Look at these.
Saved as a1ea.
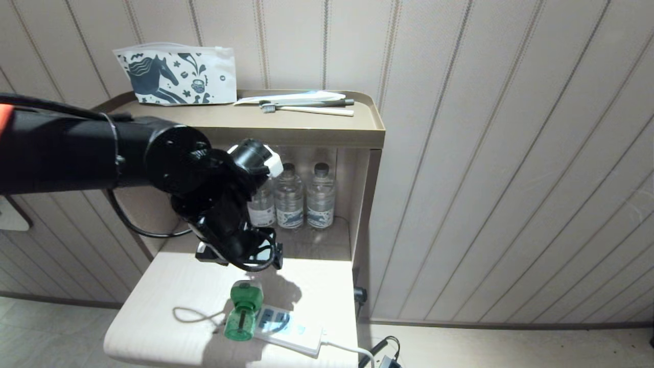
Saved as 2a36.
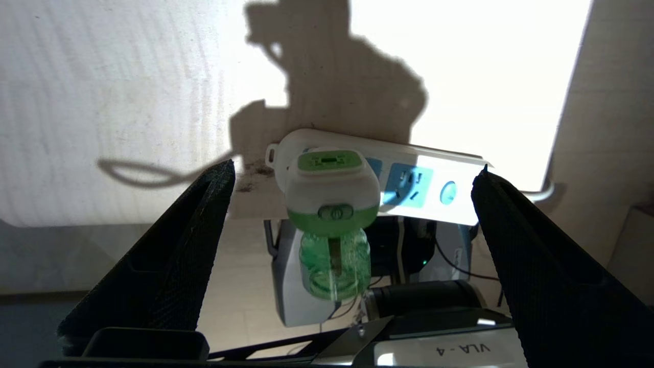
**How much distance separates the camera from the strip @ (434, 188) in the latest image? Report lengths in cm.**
25.3 cm

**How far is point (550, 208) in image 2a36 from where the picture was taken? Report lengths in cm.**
113.6 cm

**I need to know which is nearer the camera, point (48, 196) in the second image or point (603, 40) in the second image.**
point (48, 196) in the second image

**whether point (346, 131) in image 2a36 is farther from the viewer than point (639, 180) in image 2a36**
no

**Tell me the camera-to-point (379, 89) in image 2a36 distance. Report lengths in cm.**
25.2 cm

